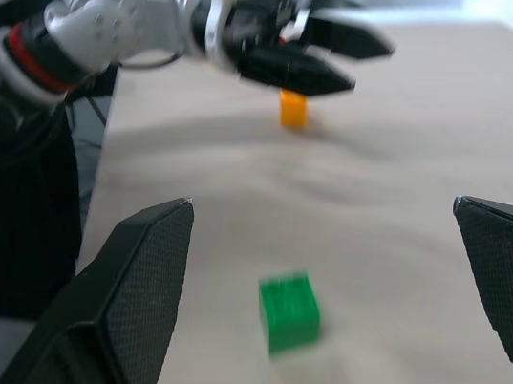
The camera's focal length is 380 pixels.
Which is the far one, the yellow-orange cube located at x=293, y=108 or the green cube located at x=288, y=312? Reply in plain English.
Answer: The yellow-orange cube lies farther out.
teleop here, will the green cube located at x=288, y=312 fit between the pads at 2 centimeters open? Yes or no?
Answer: no
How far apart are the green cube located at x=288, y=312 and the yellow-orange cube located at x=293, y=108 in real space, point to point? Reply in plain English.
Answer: About 25.1 centimeters, straight-line.
